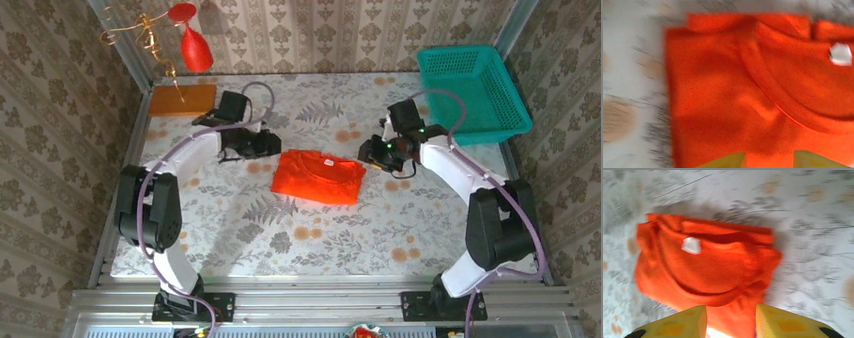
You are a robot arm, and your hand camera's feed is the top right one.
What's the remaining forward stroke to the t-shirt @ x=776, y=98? 3.6 inches
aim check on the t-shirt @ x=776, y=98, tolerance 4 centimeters yes
